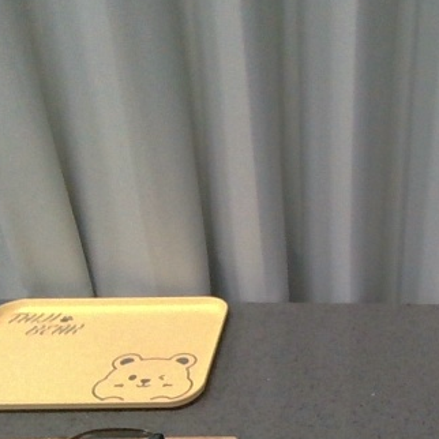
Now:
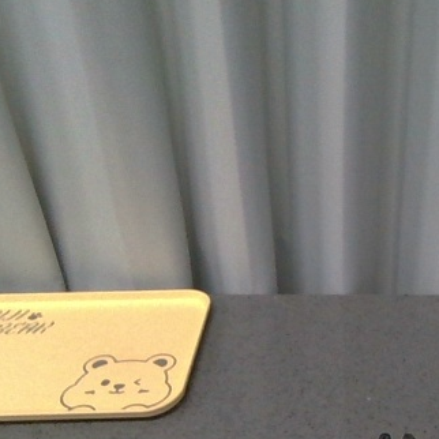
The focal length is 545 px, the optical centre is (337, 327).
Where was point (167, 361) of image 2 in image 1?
[188, 360]
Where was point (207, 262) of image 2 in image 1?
[225, 271]
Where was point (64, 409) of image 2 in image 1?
[96, 400]
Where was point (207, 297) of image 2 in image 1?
[225, 304]
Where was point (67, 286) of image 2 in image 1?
[95, 292]
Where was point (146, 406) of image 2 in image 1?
[170, 398]
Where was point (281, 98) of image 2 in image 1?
[296, 122]
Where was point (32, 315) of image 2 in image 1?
[63, 318]
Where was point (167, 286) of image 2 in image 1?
[187, 294]
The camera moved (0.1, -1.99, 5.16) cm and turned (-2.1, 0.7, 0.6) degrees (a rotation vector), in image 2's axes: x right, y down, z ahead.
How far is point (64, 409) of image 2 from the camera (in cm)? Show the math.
Same point in image 1: (96, 400)
Lens distortion: small
With the camera's turn undone = (96, 400) rotated by (2.1, -0.7, -0.6) degrees = (90, 383)
Shift in x = 90 - 64 = 26 px
Pixels from centre = 90 - 337 = -247 px
Depth = (focal length * move right - pixels from centre * move ahead) / shift = (545 * 0.1 - (-247) * 5.16) / 26 = (54.5 - (-1274.52)) / 26 = 1329.02 / 26 = 51.1 cm
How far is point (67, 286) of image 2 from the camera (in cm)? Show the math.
Same point in image 1: (95, 292)
Lens distortion: small
With the camera's turn undone = (95, 292) rotated by (2.1, -0.7, -0.6) degrees = (86, 274)
Shift in x = 86 - 67 = 19 px
Pixels from centre = 86 - 337 = -251 px
Depth = (focal length * move right - pixels from centre * move ahead) / shift = (545 * 0.1 - (-251) * 5.16) / 19 = (54.5 - (-1295.16)) / 19 = 1349.66 / 19 = 71.0 cm
